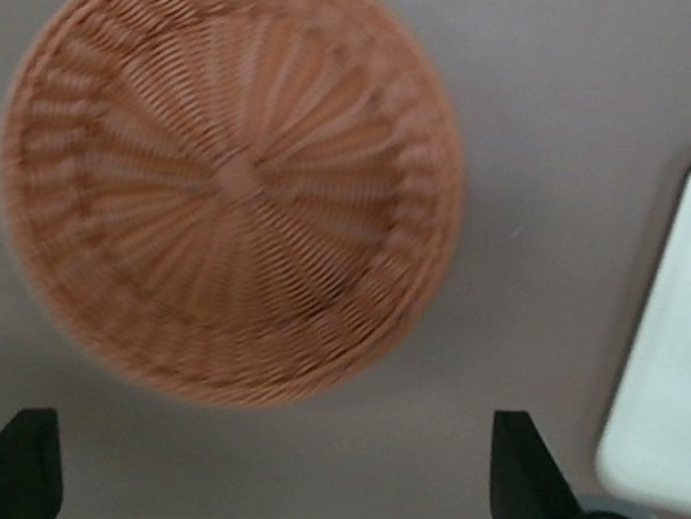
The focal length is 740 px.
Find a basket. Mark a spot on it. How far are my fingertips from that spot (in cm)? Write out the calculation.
Where the fingertips would meet: at (281, 421), depth ≈ 16.3 cm
Basket: at (231, 152), depth ≈ 50.0 cm
Forward = object depth - fingertip depth = 50.0 - 16.3 = 33.7 cm
Right of the fingertips ≈ -5.9 cm
Down from the fingertips ≈ -7.5 cm
Distance = √(forward² + right² + down²) = √(33.7² + (-5.9)² + (-7.5)²) = 35.0 cm
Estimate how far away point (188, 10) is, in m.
0.478
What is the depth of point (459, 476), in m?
0.546
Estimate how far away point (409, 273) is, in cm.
47.5
